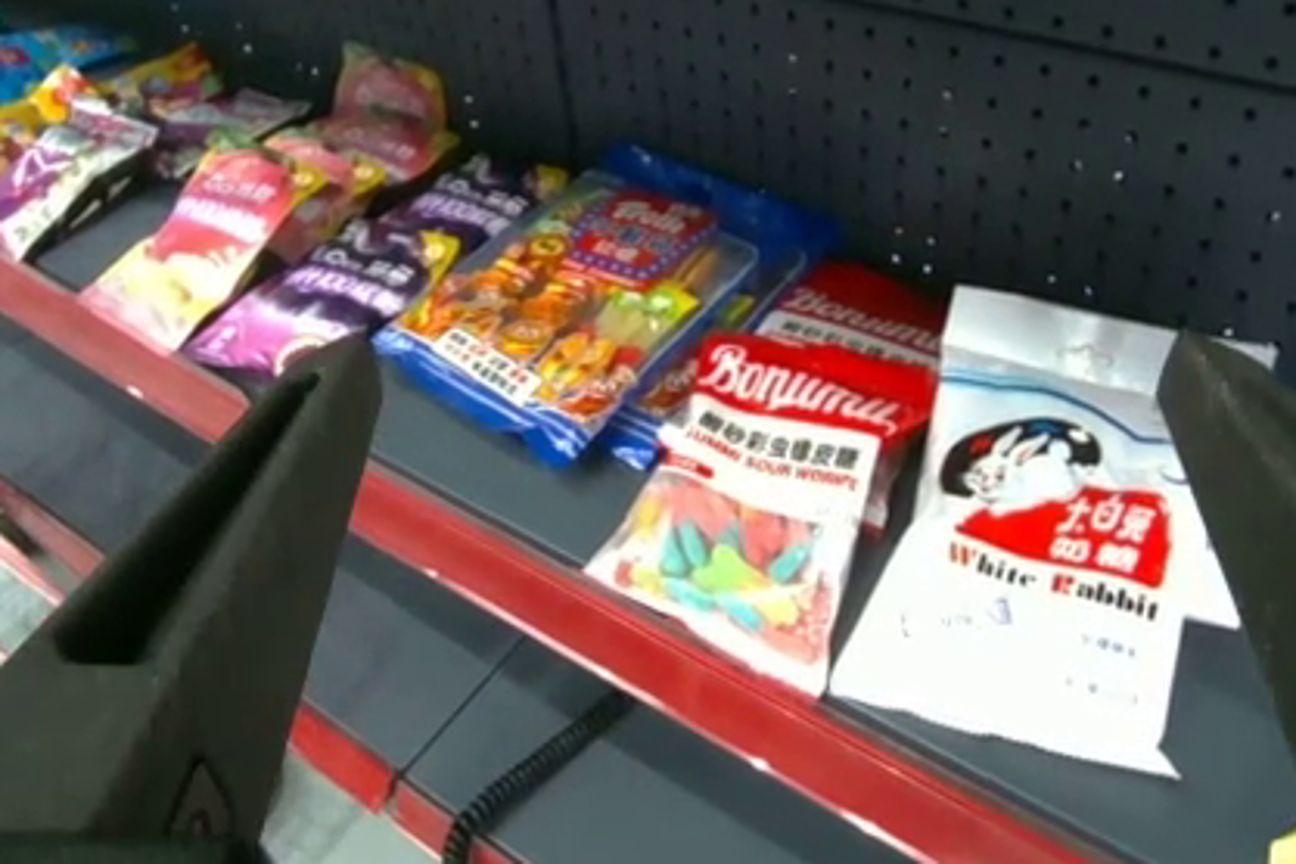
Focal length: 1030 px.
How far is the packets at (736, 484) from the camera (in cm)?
48.6
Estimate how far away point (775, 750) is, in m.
0.450
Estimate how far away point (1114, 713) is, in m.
0.410
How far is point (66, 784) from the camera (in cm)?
7.1
